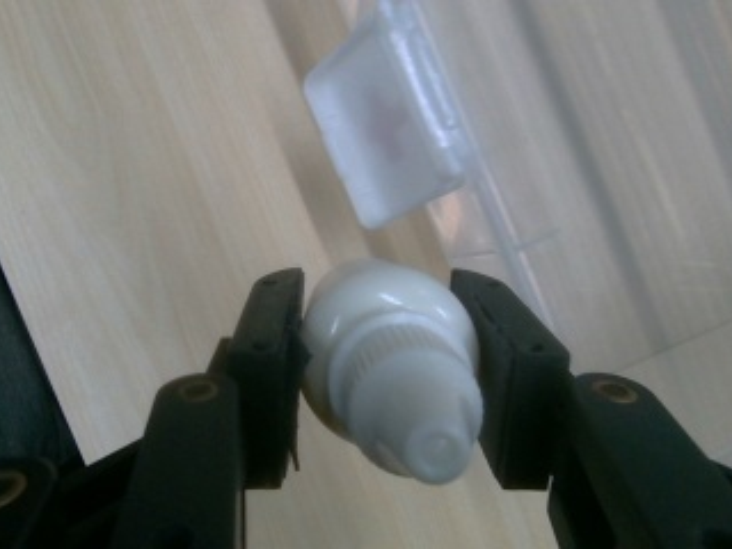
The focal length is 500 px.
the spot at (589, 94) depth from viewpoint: 27.1 cm.
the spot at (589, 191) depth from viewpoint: 27.2 cm.
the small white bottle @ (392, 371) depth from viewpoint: 7.0 cm.
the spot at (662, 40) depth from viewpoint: 27.5 cm.
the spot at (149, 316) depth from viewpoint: 24.8 cm.
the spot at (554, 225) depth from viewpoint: 27.1 cm.
